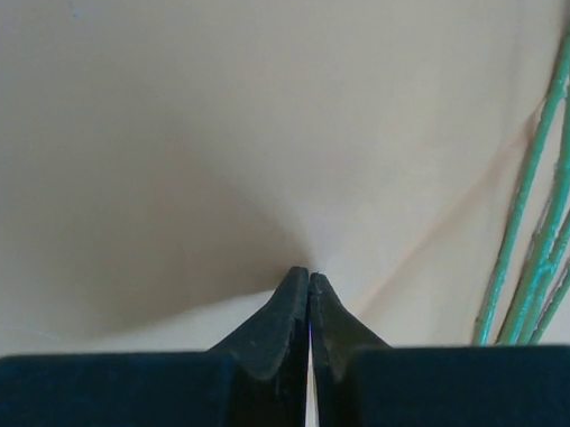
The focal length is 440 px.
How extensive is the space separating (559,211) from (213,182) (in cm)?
17.9

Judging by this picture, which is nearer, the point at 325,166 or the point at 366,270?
the point at 325,166

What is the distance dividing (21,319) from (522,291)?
0.223 m

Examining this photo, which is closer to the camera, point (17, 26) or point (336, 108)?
point (17, 26)

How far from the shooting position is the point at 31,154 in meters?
0.108

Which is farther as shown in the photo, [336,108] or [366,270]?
[366,270]

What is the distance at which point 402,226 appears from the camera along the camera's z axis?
0.172 metres

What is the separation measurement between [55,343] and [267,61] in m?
0.100

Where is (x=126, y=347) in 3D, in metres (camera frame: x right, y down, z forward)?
(-0.049, 0.042, 0.137)

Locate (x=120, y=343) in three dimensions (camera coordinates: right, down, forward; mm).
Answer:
(-50, 40, 135)

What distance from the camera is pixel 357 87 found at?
141 millimetres

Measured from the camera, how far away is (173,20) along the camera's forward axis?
11.1cm

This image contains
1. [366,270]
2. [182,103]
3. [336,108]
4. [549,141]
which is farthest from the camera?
[549,141]

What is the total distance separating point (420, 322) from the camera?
19.8 cm

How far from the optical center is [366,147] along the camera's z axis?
15.1 cm

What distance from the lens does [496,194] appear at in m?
0.191

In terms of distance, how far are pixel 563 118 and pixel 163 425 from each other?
8.69 inches

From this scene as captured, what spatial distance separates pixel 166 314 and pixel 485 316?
16.2 cm

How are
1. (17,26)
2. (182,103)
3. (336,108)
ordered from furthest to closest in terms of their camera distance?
(336,108)
(182,103)
(17,26)

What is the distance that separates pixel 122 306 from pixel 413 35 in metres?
0.126

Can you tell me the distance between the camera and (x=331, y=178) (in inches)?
5.86

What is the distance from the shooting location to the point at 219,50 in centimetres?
11.9

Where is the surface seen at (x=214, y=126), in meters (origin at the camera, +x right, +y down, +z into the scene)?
(-0.020, -0.025, 0.125)
